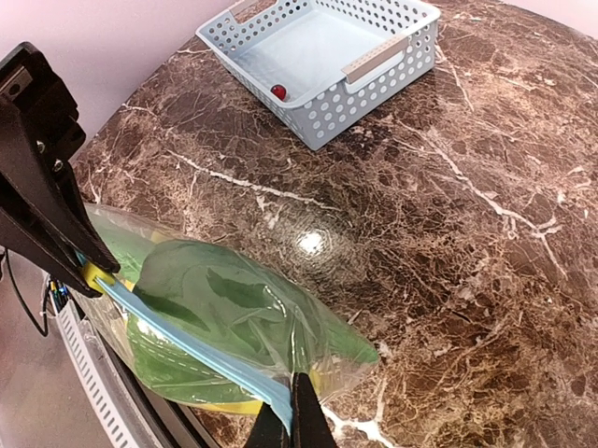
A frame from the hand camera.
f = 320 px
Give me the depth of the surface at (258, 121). 392 mm
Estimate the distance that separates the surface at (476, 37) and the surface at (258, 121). 325 mm
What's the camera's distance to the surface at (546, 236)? 219 mm
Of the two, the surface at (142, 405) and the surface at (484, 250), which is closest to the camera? The surface at (484, 250)
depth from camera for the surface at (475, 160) 272 mm
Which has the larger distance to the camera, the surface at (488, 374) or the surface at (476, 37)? The surface at (476, 37)
